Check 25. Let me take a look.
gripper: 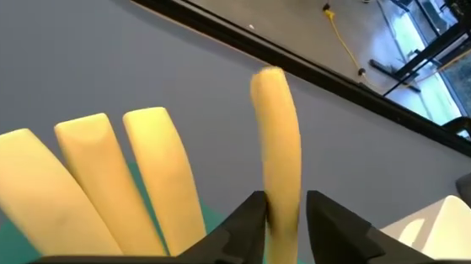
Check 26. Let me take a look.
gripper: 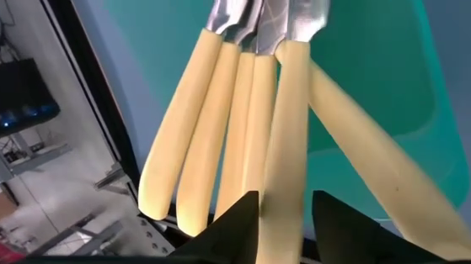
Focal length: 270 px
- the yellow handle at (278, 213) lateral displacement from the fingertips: 3 mm to the left
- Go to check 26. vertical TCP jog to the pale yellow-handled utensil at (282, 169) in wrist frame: 16 mm up
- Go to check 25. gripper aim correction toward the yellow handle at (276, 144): 4 mm to the left, 27 mm up
